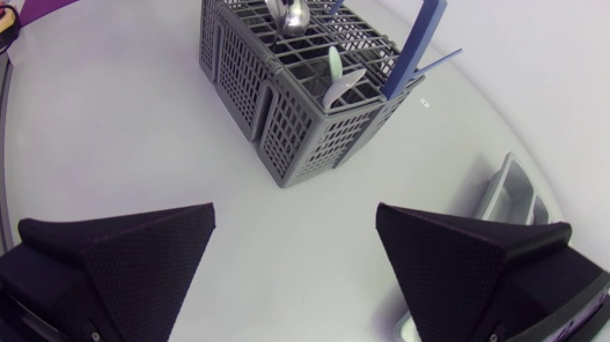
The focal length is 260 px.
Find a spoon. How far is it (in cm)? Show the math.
Pixel: (348, 80)
Opposite edges: (323, 104), (359, 69)
Span in pixels = sqrt((359 - 323)**2 + (104 - 69)**2) = 50 px
Actual span ~ 3.1 cm
Depth = focal length * actual span / span in pixels = 260 * 3.1 / 50 = 16.1 cm
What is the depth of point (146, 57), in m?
0.310
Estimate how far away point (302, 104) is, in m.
0.173
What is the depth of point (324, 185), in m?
0.277
